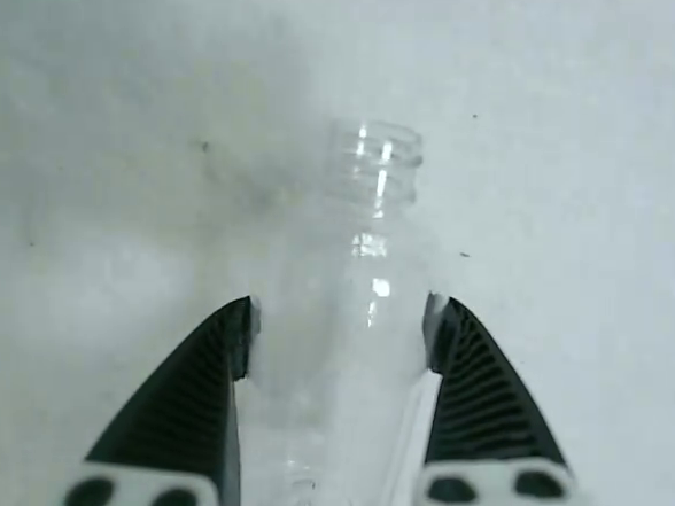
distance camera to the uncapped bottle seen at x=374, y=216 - 14 cm
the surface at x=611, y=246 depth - 16 cm
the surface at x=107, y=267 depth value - 14 cm
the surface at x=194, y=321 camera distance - 15 cm
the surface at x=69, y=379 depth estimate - 15 cm
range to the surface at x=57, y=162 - 13 cm
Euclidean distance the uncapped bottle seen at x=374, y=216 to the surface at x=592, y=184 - 7 cm
